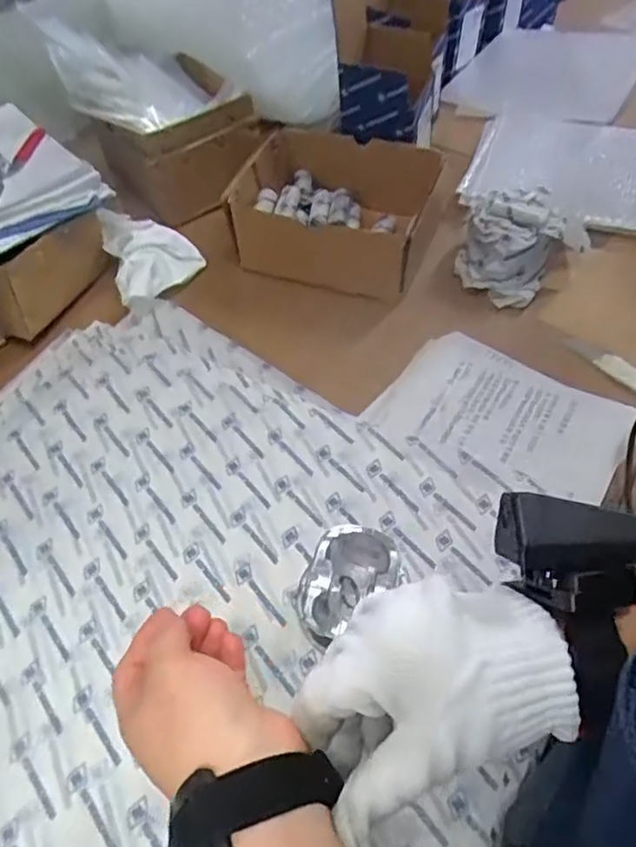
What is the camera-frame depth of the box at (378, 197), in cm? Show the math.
Opposite edges: (226, 189), (434, 234)
Actual size parallel to the image plane ≈ 23.6 cm
Size in pixels = √((434 - 226)² + (234 - 189)²) = 213 px
Focal length ≈ 660 px
Distance = focal length · actual size / size in pixels = 660 · 23.6 / 213 = 73.1 cm
